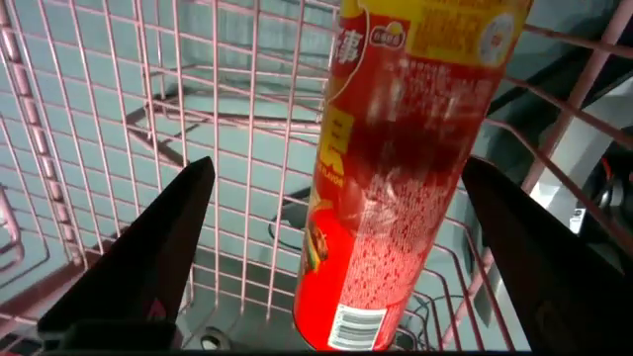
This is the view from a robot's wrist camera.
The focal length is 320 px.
Q: What's the depth to the spot at pixel x=520, y=100?
A: 74.1 centimetres
Q: What's the depth to the spot at pixel x=601, y=102?
A: 51.2 centimetres
Q: What's the depth to the spot at pixel x=599, y=175?
A: 60.5 centimetres
